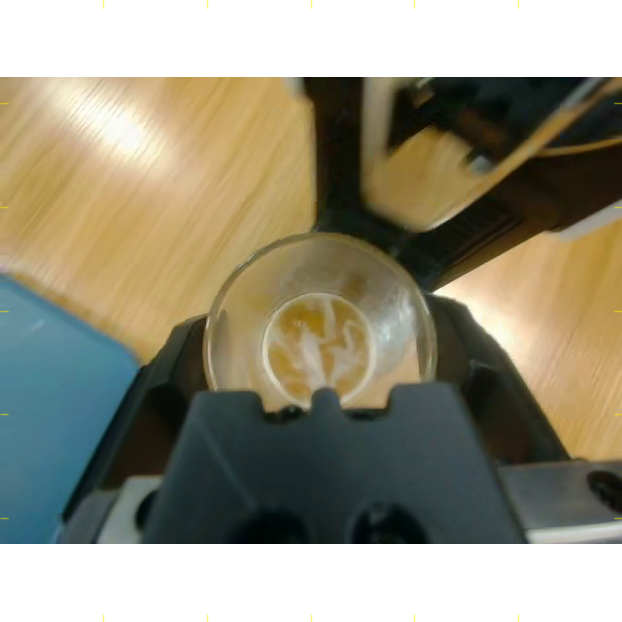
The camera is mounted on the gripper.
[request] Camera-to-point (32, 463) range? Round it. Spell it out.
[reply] Eighteen centimetres
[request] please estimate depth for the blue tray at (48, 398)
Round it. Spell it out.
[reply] Nineteen centimetres
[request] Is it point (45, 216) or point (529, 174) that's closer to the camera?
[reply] Point (529, 174)
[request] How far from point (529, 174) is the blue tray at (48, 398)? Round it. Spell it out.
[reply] Twenty-seven centimetres
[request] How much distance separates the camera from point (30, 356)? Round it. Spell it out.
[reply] Nineteen centimetres
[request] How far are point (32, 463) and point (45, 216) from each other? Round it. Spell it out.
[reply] Seventeen centimetres
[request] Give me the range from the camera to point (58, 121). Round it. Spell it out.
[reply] Twenty-one centimetres
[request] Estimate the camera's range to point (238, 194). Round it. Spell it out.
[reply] Twenty-one centimetres
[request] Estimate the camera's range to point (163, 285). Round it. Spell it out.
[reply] Twenty centimetres
